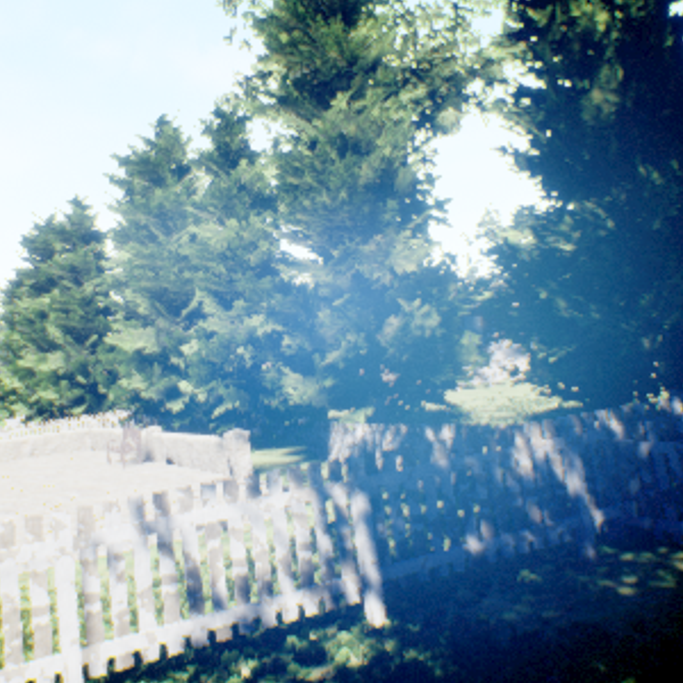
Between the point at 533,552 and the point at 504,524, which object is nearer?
the point at 504,524

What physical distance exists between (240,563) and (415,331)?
10447 mm

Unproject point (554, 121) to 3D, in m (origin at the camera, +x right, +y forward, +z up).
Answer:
(3.33, 11.91, 3.57)

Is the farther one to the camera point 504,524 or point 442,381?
point 442,381

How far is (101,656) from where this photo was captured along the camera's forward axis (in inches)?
220

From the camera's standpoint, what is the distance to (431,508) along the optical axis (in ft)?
24.2

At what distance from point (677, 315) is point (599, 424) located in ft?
9.27

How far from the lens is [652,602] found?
6933 mm

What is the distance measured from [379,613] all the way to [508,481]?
1978 millimetres

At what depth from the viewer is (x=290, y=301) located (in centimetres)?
1740

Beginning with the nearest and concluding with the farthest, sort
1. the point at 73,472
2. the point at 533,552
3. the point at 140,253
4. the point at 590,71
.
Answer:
the point at 533,552, the point at 590,71, the point at 73,472, the point at 140,253

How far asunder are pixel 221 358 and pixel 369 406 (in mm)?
6172

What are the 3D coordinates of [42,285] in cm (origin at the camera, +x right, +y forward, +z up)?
(-1881, 4333, 352)

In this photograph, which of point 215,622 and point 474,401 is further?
point 474,401

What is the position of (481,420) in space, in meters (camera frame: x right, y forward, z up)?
(4.09, 23.52, -2.25)

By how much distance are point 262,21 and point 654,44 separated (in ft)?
33.1

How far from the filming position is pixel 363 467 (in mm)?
6899

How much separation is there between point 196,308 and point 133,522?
815 inches

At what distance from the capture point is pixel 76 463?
77.9ft

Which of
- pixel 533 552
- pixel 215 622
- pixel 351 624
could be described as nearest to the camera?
pixel 215 622

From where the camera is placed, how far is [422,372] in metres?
16.8

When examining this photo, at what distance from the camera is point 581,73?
39.7 feet

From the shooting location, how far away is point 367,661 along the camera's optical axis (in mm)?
5809
